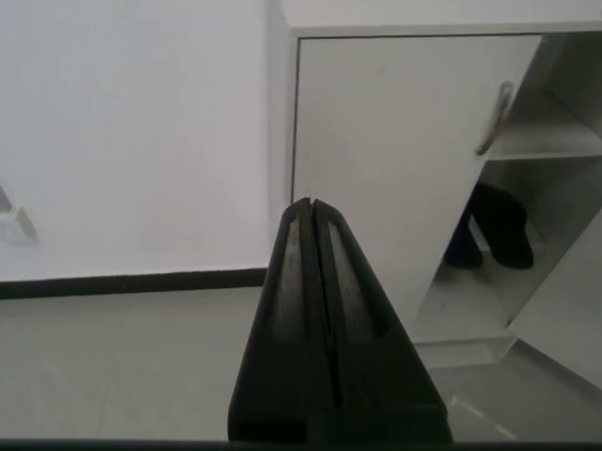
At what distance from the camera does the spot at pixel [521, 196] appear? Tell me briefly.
The z-distance from the camera to the spot at pixel [521, 196] is 0.797 metres.
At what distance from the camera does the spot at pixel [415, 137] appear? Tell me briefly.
The z-distance from the camera to the spot at pixel [415, 137] is 0.456 metres.
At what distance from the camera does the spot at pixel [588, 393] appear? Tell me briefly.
The z-distance from the camera to the spot at pixel [588, 393] is 0.909 metres.
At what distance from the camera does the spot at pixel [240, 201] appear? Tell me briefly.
The z-distance from the camera to the spot at pixel [240, 201] is 0.834 metres.
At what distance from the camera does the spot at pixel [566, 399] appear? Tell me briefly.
The z-distance from the camera to the spot at pixel [566, 399] is 0.900 metres.
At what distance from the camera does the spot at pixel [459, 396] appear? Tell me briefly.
The z-distance from the camera to the spot at pixel [459, 396] is 0.885 metres.
